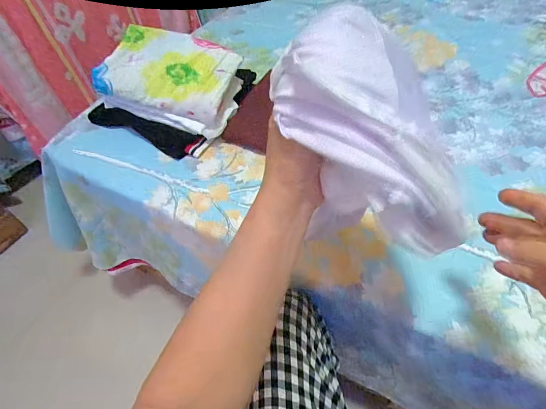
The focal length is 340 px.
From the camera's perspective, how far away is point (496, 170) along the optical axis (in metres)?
0.587

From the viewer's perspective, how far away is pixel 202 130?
0.619 m

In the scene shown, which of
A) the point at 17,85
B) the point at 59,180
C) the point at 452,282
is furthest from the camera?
the point at 17,85

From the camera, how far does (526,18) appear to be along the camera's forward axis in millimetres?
916

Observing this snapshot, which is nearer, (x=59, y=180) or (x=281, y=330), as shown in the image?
(x=281, y=330)

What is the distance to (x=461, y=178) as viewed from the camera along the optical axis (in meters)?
0.576

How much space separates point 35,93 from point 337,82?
1.252m

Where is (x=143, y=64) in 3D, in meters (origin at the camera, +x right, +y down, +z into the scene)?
(-0.241, -0.262, 0.628)

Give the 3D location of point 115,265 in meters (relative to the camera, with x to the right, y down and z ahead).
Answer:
(-0.399, 0.154, 0.852)

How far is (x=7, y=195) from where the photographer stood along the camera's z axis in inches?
47.80

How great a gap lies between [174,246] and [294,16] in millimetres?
768

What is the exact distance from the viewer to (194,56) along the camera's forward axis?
63.2 cm

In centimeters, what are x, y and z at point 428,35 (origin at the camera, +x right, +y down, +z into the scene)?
(40.5, -44.0, 87.5)

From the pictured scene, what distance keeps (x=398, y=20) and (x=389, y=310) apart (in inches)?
33.46

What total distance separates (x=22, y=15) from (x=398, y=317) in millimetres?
1303

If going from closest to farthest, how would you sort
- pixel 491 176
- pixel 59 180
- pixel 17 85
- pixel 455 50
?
1. pixel 491 176
2. pixel 59 180
3. pixel 455 50
4. pixel 17 85

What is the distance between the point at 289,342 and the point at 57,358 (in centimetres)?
101.8

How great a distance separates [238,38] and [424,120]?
21.65 inches

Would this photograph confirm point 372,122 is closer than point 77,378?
Yes

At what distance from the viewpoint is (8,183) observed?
122.1cm

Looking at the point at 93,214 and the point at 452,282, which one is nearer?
the point at 452,282

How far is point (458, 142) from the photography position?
24.75 inches

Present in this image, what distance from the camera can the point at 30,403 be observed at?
0.981 m
